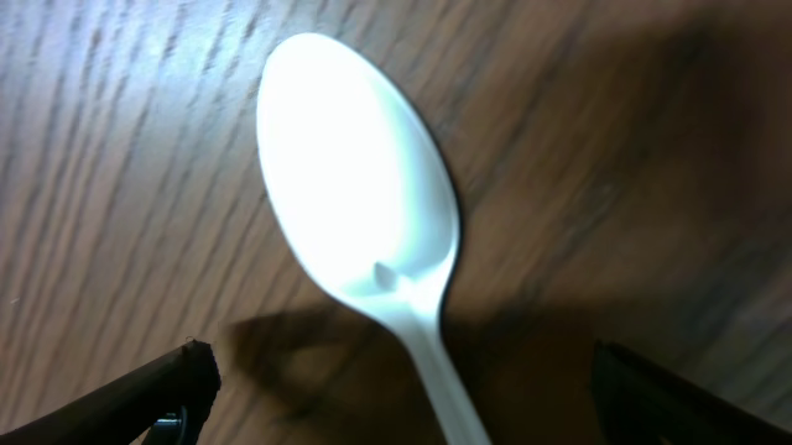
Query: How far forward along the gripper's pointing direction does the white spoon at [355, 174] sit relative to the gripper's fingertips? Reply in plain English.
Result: Around 9 millimeters forward.
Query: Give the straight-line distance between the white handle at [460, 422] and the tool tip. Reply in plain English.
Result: approx 28 millimeters
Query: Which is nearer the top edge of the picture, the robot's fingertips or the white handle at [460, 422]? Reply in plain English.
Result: The robot's fingertips are closer to the top edge than the white handle at [460, 422].
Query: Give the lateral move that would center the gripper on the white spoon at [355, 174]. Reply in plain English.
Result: It's 8 millimeters to the left.
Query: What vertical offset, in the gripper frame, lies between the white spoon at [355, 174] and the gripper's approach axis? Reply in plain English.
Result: Looks like 44 millimeters up.
